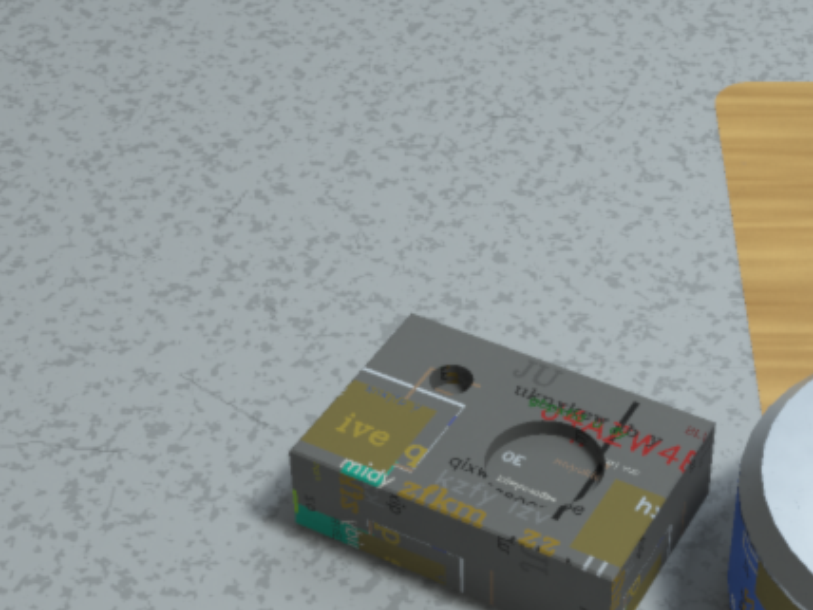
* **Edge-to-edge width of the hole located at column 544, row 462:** 2.4 cm
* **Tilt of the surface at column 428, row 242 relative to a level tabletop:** 0°
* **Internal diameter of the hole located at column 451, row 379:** 0.9 cm
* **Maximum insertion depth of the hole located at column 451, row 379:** 0.5 cm
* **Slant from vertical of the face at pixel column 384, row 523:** 0°
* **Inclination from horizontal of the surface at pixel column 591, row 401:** 0°
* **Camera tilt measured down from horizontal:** 40°
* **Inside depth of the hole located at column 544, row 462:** 0.4 cm
